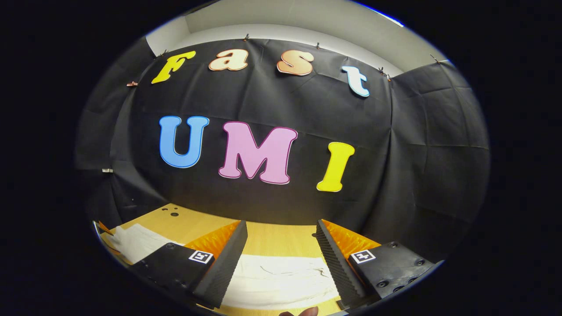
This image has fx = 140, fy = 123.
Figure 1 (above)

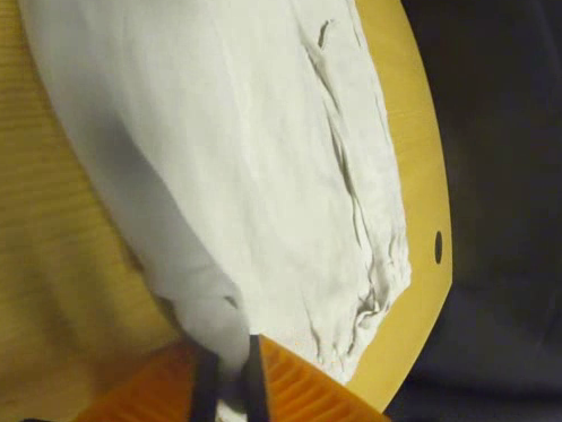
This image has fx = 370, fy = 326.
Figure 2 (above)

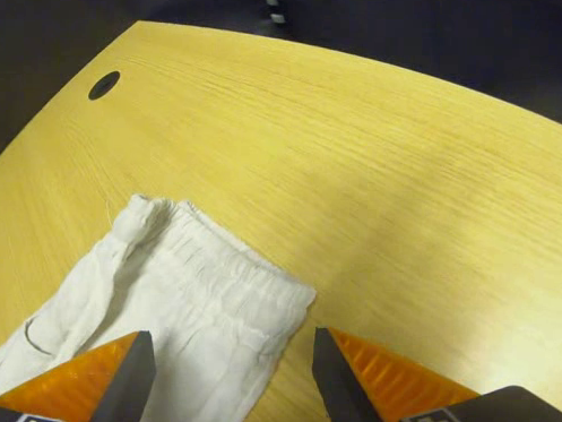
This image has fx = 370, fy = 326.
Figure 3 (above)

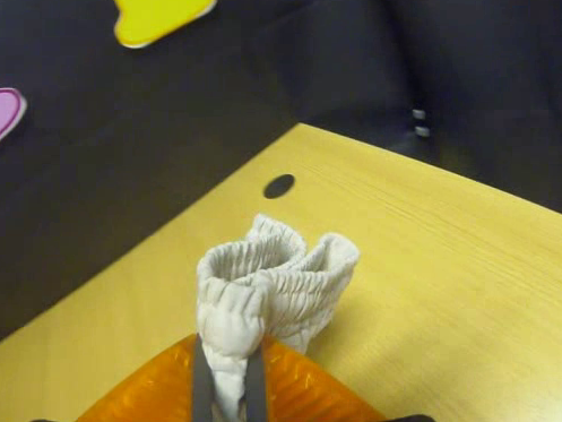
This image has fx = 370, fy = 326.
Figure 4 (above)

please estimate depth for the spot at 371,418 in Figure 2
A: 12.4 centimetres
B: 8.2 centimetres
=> B
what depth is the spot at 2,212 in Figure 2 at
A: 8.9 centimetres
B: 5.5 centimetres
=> A
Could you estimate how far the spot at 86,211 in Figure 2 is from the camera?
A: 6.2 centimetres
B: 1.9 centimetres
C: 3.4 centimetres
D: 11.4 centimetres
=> D
